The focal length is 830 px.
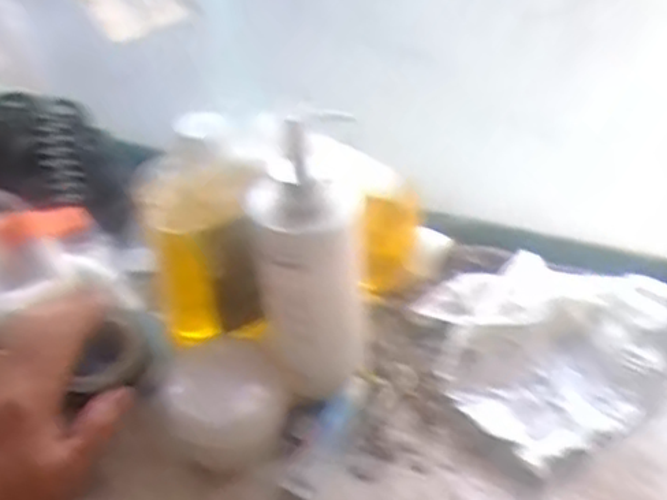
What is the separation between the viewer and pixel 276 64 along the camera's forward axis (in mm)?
544

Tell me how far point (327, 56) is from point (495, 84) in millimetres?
106

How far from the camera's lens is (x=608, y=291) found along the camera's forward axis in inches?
20.07

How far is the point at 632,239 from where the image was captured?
21.31 inches

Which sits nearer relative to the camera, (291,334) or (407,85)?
(291,334)

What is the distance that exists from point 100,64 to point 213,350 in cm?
23.3

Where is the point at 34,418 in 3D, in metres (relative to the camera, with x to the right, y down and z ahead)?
(-0.162, 0.091, 0.450)

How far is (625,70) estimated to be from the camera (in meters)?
0.479

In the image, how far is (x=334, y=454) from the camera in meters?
0.464

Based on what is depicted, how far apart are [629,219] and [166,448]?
12.66 inches

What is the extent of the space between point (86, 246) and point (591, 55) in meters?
0.347

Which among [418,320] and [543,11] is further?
[418,320]

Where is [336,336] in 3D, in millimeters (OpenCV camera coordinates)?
(2, 50, 481)

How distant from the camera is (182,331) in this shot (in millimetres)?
514

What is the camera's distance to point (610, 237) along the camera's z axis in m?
0.545

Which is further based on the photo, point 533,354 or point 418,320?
point 418,320

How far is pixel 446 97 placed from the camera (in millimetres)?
523

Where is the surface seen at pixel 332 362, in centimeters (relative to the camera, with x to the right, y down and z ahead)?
(0.0, 6.6, 48.6)

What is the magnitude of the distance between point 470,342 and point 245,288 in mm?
140

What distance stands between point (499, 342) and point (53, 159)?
0.355 m

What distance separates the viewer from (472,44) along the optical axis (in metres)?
0.497
